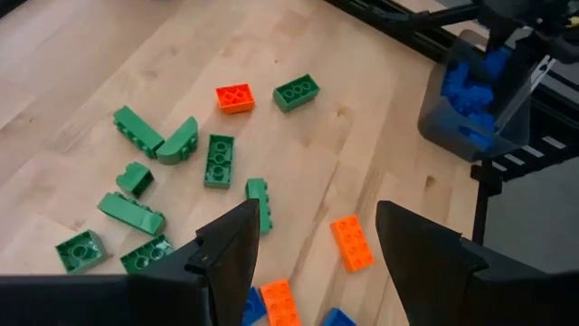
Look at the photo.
Query: jaws right of the orange brick near (346, 229)?
(1) No
(2) Yes
Result: 1
Query: Which sideways direction is toward the small square blue block near (256, 311) for the gripper, left or right?
(1) left
(2) right
Result: 1
Query: Take the orange brick near (346, 229) as the reference point: in the frame, is the small square blue block near (256, 311) up or down from it?
(1) down
(2) up
Result: 1
Query: Will the fingertips stop short of the orange brick near (346, 229) if the gripper is pushed forward 100mm?
(1) No
(2) Yes
Result: 2
